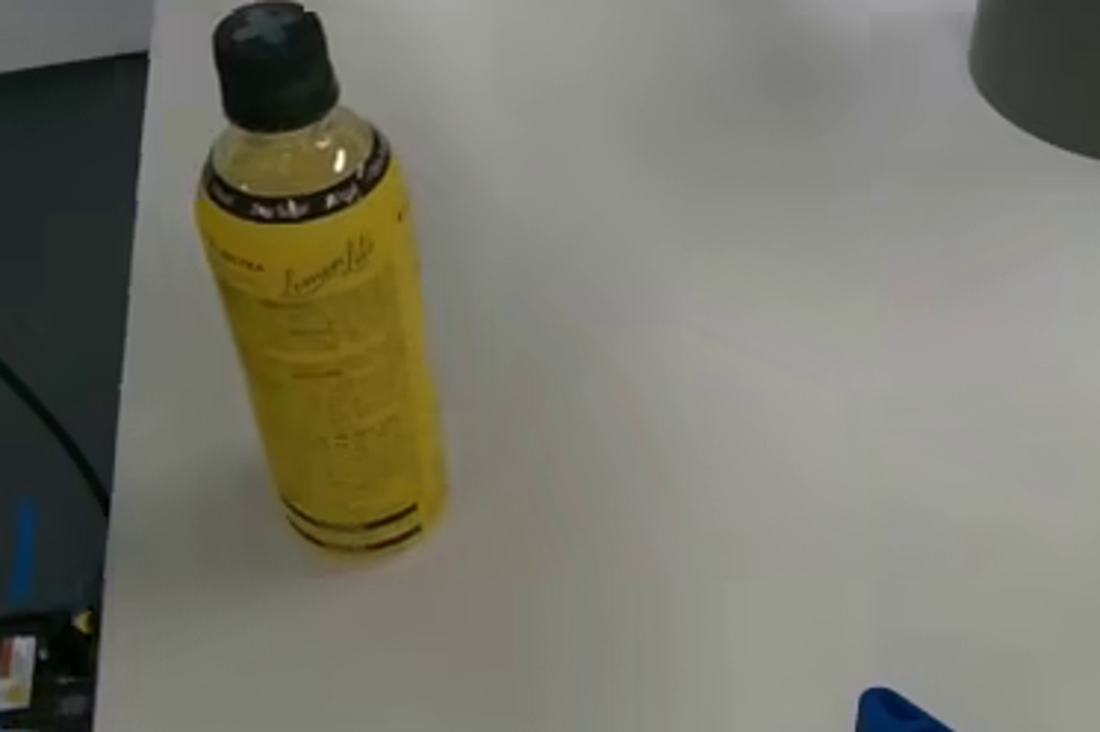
Prompt: What distance separates the bottle from the camera?
Response: ~12.6 inches

Prompt: Estimate the bottle's real width, not how big it looks in the image.
Response: ~2.3 inches

